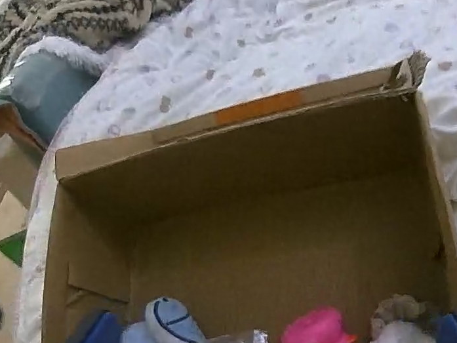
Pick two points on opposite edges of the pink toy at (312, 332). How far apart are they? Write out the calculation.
Real size: about 5.0 cm
Endpoints: (284, 328), (355, 340)
Size in the image = sqrt((355 - 284)^2 + (340 - 328)^2) = 72 px
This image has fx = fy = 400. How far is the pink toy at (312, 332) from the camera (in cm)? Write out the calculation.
Depth = focal length * real size / size in the image = 400 * 5.0 / 72 = 27.8 cm
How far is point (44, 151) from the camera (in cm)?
58.0
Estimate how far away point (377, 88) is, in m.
0.396
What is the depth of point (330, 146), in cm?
28.1
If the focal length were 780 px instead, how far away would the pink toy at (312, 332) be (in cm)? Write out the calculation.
Depth = focal length * real size / size in the image = 780 * 5.0 / 72 = 54.2 cm
